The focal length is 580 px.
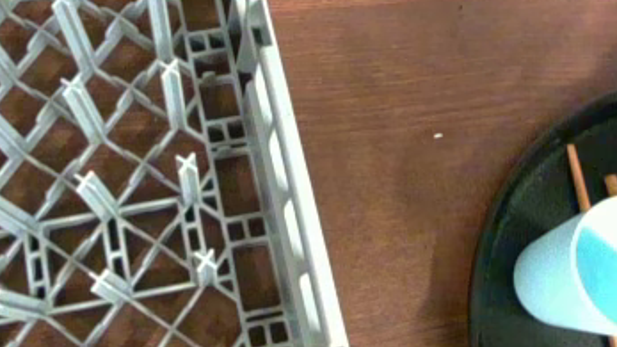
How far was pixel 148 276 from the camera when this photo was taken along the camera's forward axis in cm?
35.3

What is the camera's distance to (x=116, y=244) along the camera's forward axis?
357 mm

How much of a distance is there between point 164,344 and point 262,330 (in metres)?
0.061

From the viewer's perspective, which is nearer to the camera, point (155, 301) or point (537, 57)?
point (155, 301)

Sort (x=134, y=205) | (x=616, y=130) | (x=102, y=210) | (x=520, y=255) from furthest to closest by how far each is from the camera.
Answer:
(x=616, y=130) → (x=520, y=255) → (x=134, y=205) → (x=102, y=210)

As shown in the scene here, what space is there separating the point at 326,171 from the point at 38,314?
8.24 inches

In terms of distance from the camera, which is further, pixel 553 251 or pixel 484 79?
pixel 484 79

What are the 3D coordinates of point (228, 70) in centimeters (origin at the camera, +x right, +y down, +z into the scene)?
(-5.7, -7.1, 40.3)

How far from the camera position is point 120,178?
371mm

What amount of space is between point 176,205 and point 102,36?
136 millimetres

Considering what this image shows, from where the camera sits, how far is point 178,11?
1.346 ft

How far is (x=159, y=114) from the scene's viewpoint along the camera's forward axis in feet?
1.266

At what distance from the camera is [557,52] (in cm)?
46.2

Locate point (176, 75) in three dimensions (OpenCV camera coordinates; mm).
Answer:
(-77, -57, 335)

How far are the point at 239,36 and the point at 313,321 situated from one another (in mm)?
206

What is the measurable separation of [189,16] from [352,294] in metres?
0.226

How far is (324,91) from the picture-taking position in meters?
0.424

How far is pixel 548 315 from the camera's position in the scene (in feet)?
1.188

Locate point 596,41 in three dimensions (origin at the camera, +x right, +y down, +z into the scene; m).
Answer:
(0.215, -0.098, 0.470)

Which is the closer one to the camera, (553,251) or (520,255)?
(553,251)

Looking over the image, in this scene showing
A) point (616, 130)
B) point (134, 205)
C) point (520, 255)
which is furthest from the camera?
point (616, 130)

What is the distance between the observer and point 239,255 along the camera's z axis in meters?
0.366

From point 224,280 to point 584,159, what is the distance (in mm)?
267
